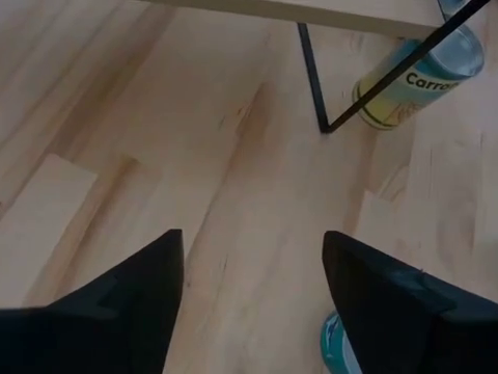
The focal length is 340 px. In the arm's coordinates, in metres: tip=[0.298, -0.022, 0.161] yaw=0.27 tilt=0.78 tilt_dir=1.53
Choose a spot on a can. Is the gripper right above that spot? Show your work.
Can: pixel (452, 62)
Going straight down, the gripper lands at: (180, 295)
Error right in the image ≈ 0.209 m
Error up in the image ≈ 0.186 m
Image right, in the arm's axes = (cos(yaw), sin(yaw)) = (cos(0.27), sin(0.27)) = (0.964, 0.267)
Image up, in the arm's axes = (-sin(yaw), cos(yaw)) = (-0.267, 0.964)
Move = error right × image right + error up × image up = 0.209 × (0.964, 0.267) + 0.186 × (-0.267, 0.964) = (0.152, 0.235) m
New position = tip + move = (0.298, -0.022) + (0.152, 0.235) = (0.450, 0.213) m
Distance to move = √(0.152² + 0.235²) = 0.280 m
Lined up (within 0.02 m)? 0.280 ≥ 0.02, so no
